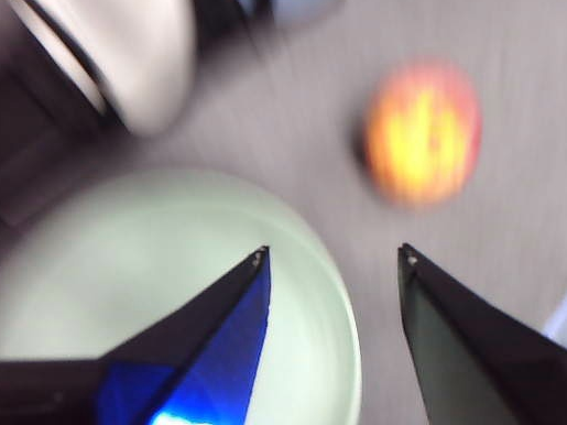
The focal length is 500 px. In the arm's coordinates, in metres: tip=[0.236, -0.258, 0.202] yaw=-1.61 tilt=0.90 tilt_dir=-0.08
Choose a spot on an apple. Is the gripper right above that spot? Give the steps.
Apple: pixel (423, 131)
Going straight down, the gripper lands at: (316, 375)
Offset right in the picture ~ 0.064 m
Offset up in the picture ~ 0.136 m
Picture right, in the arm's axes = (cos(yaw), sin(yaw)) = (cos(-1.61), sin(-1.61)) = (-0.039, -0.999)
Picture up, in the arm's axes = (-sin(yaw), cos(yaw)) = (0.999, -0.039)
Move = offset right * picture right + offset up * picture up = 0.064 * (-0.039, -0.999) + 0.136 * (0.999, -0.039) = (0.133, -0.069) m
New position = tip + move = (0.236, -0.258) + (0.133, -0.069) = (0.369, -0.327) m
Length of the move = sqrt(0.133**2 + (-0.069)**2) = 0.150 m
Lined up (within 0.02 m)? 0.150 >= 0.02, so no
